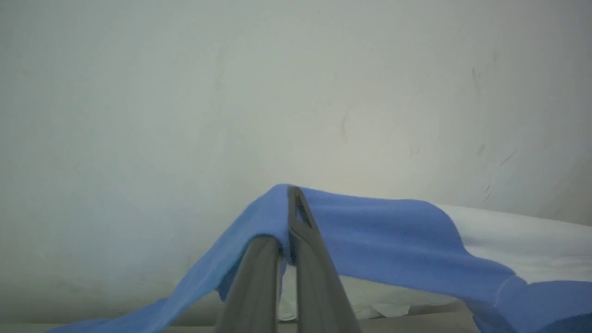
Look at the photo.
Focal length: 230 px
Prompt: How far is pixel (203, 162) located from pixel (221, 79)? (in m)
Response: 0.081

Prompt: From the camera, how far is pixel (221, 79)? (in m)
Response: 0.183

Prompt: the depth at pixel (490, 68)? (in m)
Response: 0.342

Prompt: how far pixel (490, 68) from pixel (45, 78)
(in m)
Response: 0.533

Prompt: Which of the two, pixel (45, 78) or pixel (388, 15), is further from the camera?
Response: pixel (388, 15)

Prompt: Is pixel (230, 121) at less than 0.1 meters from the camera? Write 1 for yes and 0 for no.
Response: 0

